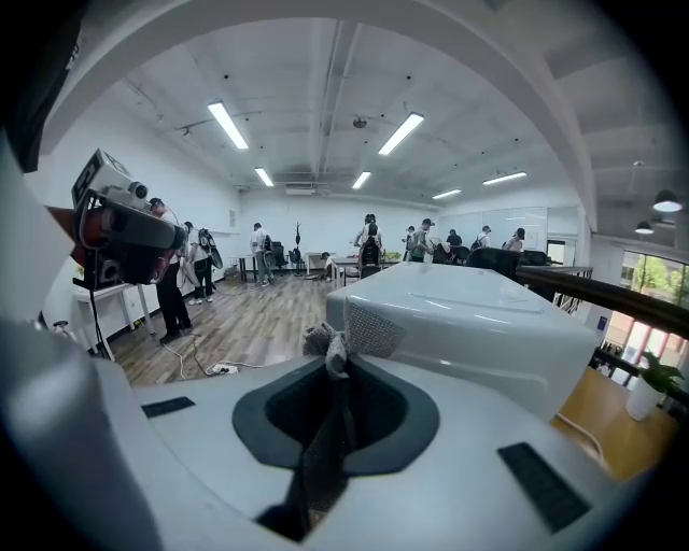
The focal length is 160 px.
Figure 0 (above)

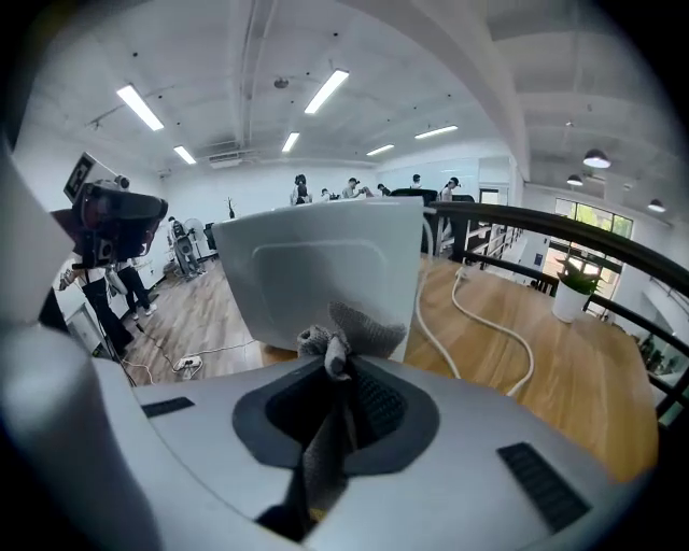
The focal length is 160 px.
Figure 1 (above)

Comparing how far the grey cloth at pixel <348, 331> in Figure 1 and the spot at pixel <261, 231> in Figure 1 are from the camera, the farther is the spot at pixel <261, 231> in Figure 1.
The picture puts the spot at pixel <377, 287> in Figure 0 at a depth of 0.23m.
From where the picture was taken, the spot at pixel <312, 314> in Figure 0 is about 2.47m away.
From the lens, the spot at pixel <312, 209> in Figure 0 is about 5.43m away.
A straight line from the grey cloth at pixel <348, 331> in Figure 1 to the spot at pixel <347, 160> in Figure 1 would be 6.64m long.
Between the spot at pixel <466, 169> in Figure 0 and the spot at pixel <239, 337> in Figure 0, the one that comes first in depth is the spot at pixel <239, 337> in Figure 0.
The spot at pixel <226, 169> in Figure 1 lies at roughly 3.94m from the camera.
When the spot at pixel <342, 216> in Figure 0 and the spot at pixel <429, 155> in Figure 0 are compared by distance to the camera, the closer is the spot at pixel <429, 155> in Figure 0.
